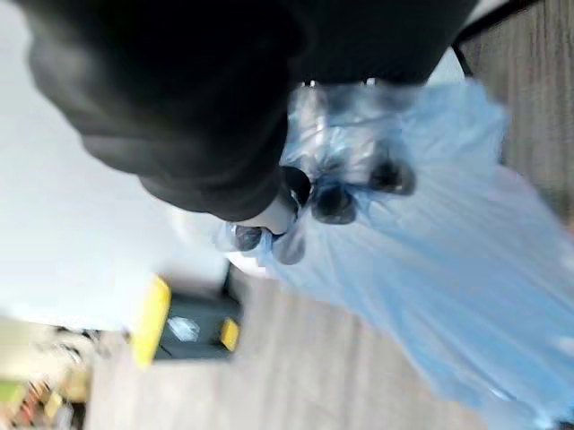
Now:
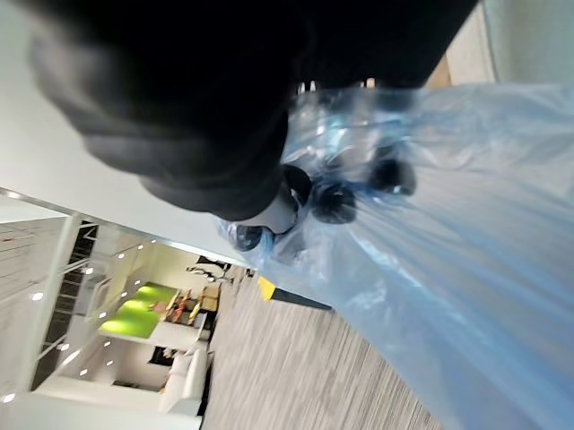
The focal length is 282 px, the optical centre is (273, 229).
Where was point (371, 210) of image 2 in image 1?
moved
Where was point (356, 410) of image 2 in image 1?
out of view
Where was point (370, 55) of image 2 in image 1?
on the gripper
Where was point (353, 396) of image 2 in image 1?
out of view
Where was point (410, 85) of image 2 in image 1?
on the gripper
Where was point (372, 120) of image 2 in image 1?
moved
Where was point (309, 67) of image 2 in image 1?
on the gripper
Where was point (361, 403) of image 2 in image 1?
out of view
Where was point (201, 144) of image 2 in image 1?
on the gripper
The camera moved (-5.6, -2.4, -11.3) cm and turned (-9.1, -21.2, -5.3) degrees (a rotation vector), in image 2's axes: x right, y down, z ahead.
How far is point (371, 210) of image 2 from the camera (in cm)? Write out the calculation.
Match in image 1: it moved, so can't triangulate
Depth ≈ 11.7 cm
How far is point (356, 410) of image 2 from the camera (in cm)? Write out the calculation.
Match in image 1: out of view, so can't triangulate
Depth ≈ 104.8 cm
